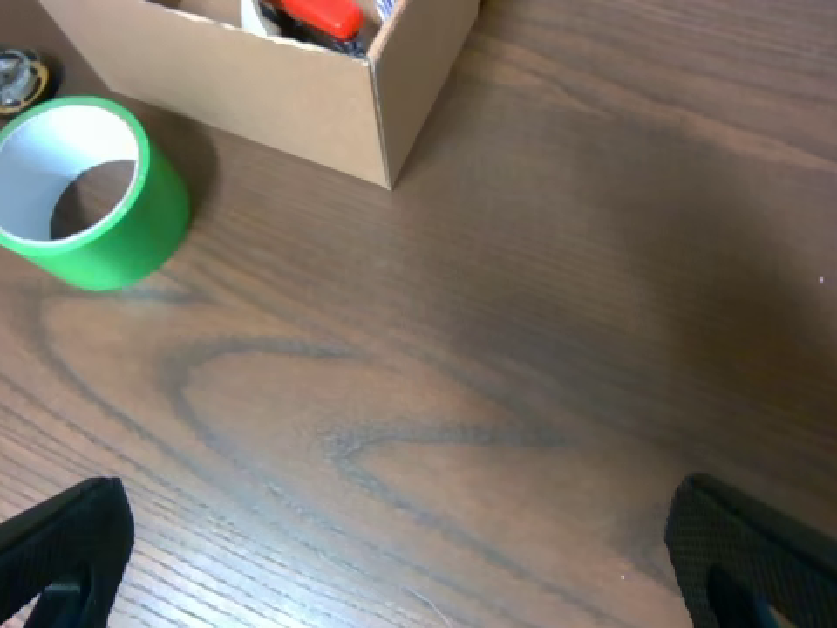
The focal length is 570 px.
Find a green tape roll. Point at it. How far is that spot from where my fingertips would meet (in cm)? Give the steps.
Where the fingertips would meet: pixel (394, 519), depth ≈ 9.5 cm
Green tape roll: pixel (77, 133), depth ≈ 30.3 cm
Ahead = object depth − fingertip depth = 30.3 − 9.5 = 20.8 cm
Right of the fingertips ≈ -17.2 cm
Down from the fingertips ≈ -13.1 cm
Total distance = √(ahead² + right² + down²) = √(20.8² + (-17.2)² + (-13.1)²) = 30.0 cm
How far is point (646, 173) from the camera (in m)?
0.308
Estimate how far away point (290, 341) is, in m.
0.291
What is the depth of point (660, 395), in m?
0.271
